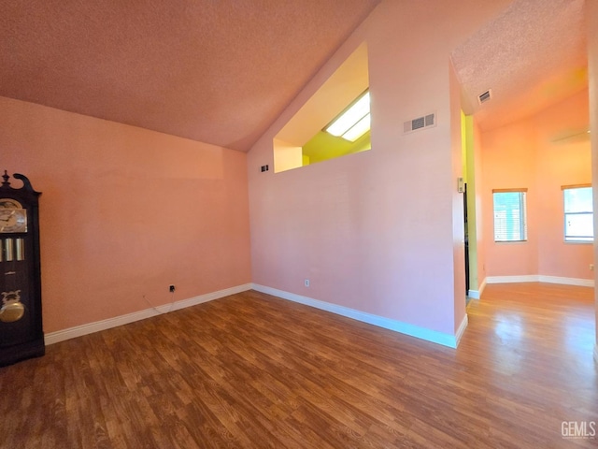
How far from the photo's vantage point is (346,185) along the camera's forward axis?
3.12 metres

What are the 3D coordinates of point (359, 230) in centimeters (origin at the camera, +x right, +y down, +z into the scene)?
(82, 8, 301)

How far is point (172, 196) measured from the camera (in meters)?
3.60

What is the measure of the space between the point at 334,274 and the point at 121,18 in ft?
12.0

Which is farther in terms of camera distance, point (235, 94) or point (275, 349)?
point (235, 94)

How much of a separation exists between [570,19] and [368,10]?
2030 mm

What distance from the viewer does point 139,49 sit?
90.2 inches

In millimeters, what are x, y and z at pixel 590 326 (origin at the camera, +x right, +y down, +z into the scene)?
(3462, 1217, 2617)

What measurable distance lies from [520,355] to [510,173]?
159 inches

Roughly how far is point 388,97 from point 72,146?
3.97m

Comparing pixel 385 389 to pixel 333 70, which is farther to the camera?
pixel 333 70

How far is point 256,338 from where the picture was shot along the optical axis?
2625 mm

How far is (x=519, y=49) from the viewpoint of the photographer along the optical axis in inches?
95.3

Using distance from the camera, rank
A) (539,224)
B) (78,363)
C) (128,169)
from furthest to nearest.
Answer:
(539,224) > (128,169) > (78,363)

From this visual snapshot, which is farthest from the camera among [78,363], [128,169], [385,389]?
[128,169]

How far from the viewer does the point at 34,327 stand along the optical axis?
235 cm

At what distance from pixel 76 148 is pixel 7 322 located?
2037 millimetres

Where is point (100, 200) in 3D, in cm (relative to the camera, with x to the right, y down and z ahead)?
(-267, -32, 296)

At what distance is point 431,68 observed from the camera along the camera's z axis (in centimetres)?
235

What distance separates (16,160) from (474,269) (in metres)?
6.38

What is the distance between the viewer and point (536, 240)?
4547 mm

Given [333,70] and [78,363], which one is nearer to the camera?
[78,363]

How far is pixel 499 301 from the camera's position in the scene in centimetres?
352
